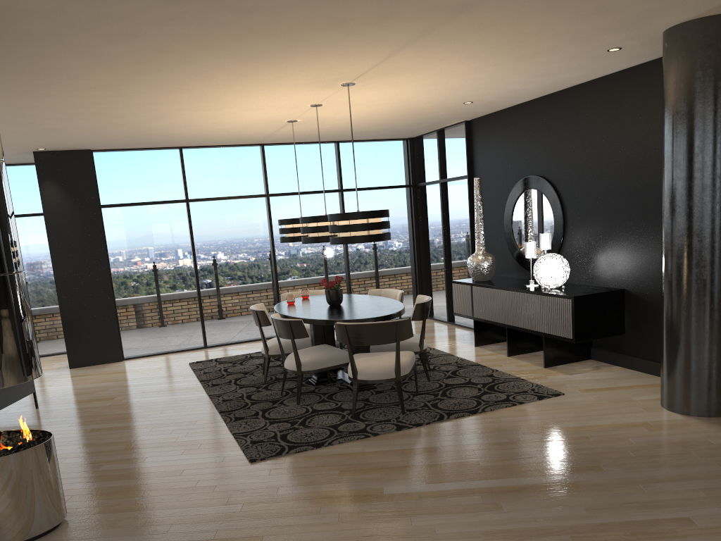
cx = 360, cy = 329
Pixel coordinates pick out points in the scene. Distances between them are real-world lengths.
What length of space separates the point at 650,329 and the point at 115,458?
4688 millimetres

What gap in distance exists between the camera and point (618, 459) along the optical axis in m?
3.93

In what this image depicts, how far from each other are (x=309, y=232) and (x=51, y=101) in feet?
7.94

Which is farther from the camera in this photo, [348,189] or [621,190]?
[348,189]

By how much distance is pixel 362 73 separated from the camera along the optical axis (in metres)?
4.89

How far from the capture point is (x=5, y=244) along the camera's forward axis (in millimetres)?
3280

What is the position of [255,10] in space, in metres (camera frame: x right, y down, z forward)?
(-0.55, -1.67, 3.25)

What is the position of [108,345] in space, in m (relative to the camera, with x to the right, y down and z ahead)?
(-3.31, 0.20, 8.18)

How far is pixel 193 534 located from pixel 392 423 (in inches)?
75.9

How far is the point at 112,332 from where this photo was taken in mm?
8177

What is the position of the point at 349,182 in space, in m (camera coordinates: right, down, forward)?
(-0.16, -2.18, 9.15)

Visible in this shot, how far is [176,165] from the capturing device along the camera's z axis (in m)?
8.28

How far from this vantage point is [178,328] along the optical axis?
8.58m

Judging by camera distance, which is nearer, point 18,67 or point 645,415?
point 18,67

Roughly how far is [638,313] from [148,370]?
217 inches

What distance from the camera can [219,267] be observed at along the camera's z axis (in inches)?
341

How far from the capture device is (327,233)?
6079 mm

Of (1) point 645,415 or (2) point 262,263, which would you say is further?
(2) point 262,263

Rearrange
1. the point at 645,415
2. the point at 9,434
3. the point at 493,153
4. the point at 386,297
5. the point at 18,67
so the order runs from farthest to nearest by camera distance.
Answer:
the point at 493,153 → the point at 386,297 → the point at 645,415 → the point at 18,67 → the point at 9,434

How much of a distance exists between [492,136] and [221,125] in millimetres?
3203

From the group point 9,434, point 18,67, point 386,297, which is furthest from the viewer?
point 386,297

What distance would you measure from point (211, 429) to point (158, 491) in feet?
3.86

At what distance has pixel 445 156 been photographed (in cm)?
860
